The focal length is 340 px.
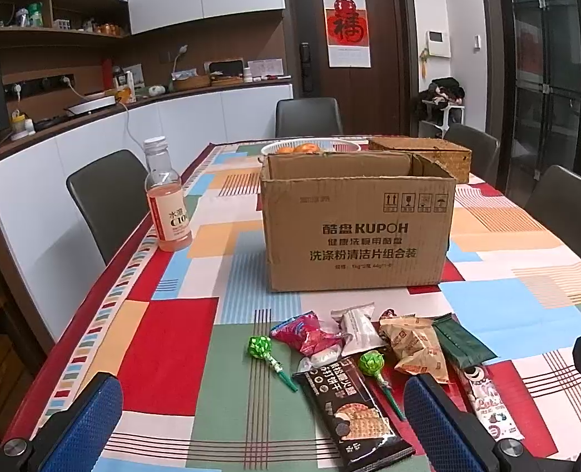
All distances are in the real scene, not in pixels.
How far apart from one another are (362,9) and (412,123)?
1002mm

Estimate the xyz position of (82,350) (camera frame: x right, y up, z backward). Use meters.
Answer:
(-0.254, -0.135, -0.345)

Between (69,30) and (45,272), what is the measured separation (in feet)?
4.324

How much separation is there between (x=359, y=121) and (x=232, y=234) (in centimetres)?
235.4

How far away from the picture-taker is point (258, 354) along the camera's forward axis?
333 mm

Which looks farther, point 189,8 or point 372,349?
point 189,8

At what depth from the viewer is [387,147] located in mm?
787

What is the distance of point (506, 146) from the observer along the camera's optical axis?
1860 mm

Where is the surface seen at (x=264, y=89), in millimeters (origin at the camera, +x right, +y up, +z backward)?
(-150, 958, -2086)

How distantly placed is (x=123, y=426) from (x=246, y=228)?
16.66 inches

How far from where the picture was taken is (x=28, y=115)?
126.9cm

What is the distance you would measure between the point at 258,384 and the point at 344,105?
103.35 inches

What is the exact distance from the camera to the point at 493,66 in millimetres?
1678

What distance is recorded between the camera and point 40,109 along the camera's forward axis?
136.6 cm

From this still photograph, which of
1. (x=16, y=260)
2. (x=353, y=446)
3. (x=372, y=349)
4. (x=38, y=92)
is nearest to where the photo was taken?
(x=353, y=446)

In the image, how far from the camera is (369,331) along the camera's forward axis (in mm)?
337

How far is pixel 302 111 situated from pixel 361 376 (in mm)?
1854

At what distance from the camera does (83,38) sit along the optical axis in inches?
59.96

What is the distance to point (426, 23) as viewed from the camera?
2.111 m

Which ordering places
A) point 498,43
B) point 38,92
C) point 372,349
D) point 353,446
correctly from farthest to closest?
point 498,43
point 38,92
point 372,349
point 353,446

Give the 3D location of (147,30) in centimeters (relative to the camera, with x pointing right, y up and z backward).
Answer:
(-89.9, 139.7, -182.8)

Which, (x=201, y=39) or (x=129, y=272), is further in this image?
(x=201, y=39)

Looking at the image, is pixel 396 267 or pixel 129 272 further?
pixel 129 272
